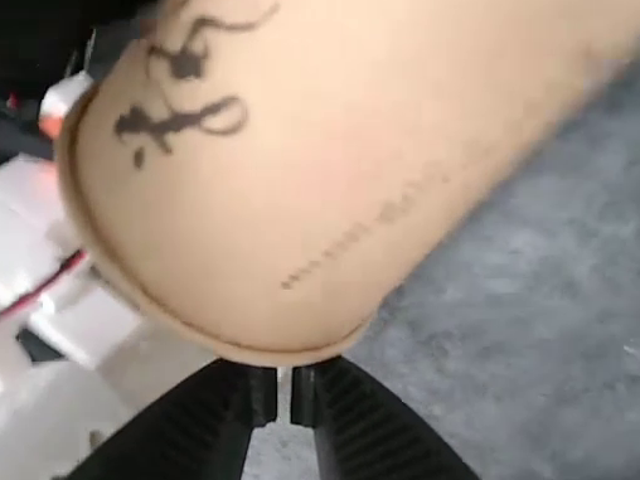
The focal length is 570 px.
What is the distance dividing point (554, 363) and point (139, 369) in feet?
0.40

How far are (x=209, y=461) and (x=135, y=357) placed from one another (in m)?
0.09

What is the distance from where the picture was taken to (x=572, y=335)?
0.519ft

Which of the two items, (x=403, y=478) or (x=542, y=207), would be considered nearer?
(x=403, y=478)

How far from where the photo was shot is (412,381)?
0.19 m

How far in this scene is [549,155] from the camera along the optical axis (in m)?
0.13

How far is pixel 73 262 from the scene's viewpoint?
164mm

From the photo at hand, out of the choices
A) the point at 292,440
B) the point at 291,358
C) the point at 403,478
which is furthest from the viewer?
the point at 292,440

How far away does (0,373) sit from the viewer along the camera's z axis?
155 mm

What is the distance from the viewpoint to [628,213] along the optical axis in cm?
13.2

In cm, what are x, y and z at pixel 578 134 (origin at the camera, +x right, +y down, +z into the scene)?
(5.5, -2.2, 12.4)

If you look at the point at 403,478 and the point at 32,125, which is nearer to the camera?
the point at 403,478

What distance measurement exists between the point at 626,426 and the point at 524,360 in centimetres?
3.7

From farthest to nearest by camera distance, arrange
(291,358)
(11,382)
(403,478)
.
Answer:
(11,382), (291,358), (403,478)

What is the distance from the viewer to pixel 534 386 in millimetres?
175

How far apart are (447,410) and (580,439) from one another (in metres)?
0.04

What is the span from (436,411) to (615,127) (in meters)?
0.11

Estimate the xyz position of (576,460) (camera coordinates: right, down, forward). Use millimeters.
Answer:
(84, 72, 190)

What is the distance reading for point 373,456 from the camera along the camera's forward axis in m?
0.09

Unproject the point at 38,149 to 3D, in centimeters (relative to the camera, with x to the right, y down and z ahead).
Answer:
(-8.4, -2.7, 16.8)

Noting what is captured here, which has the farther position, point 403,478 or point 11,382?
point 11,382

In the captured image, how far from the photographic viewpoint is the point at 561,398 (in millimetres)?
174

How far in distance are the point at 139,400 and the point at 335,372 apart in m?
0.08
